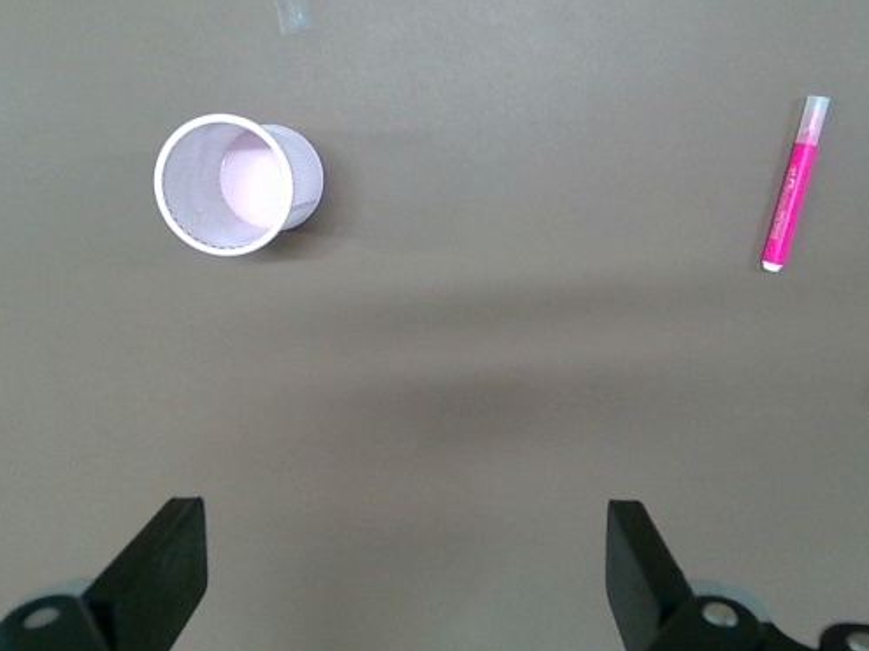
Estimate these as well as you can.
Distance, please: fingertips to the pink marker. approximately 440mm
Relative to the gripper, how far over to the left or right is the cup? 146mm to the left
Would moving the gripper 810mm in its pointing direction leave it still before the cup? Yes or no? no
